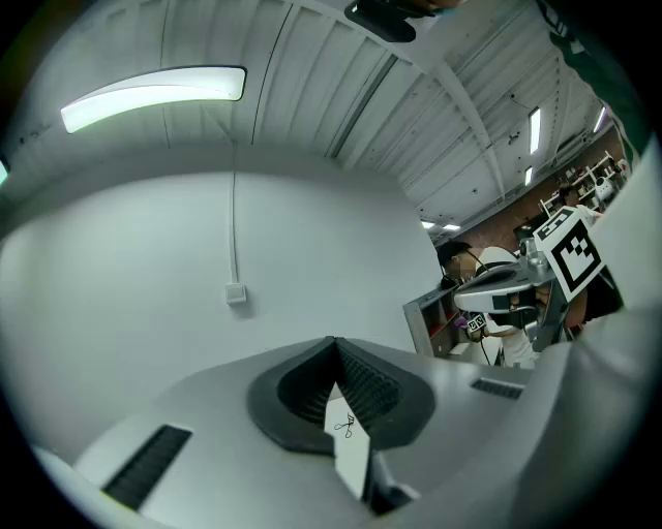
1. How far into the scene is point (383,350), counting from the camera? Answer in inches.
I'd estimate 3.4 inches.
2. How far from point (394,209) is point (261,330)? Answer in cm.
Approximately 159.6 centimetres.
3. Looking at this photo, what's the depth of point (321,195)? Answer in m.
1.122 metres, roughly.
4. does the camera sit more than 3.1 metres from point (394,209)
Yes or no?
No
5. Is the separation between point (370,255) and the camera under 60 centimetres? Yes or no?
No
